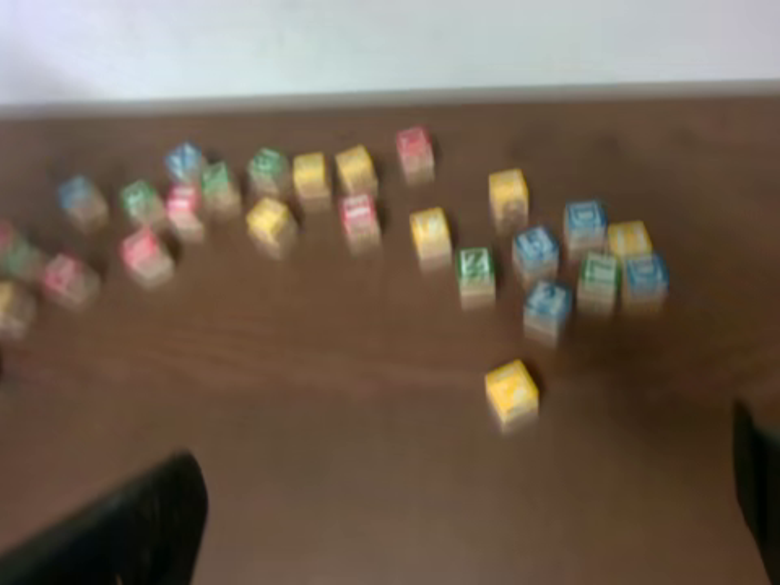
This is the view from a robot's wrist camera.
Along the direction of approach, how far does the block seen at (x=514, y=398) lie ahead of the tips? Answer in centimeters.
The block seen at (x=514, y=398): 24.1 cm.

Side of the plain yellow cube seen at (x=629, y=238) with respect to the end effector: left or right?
Confirmed: right.

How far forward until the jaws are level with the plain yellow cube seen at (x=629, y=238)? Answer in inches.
I'd say 13.6 in.

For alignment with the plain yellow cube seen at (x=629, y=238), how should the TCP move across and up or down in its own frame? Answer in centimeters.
Go 14.2 cm to the right and 7.2 cm down.

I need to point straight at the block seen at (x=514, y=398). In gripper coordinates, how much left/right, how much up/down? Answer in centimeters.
To center the block seen at (x=514, y=398) on the tool axis, the gripper moves 4.0 cm to the right and 15.8 cm down.

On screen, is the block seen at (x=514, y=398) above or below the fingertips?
In the picture, the block seen at (x=514, y=398) is above the fingertips.

